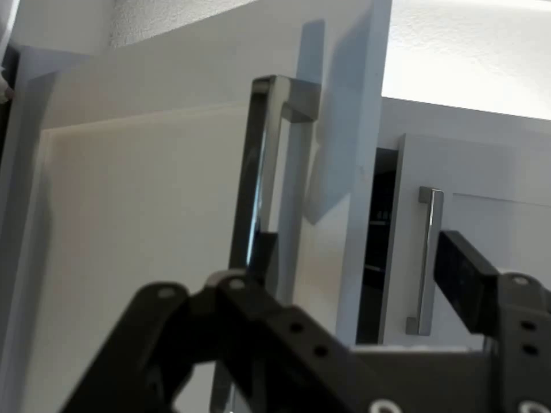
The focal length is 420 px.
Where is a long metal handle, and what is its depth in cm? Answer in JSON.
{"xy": [430, 194], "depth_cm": 43.3}
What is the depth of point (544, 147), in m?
0.452
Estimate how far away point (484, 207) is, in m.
0.444
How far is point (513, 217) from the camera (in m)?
0.446
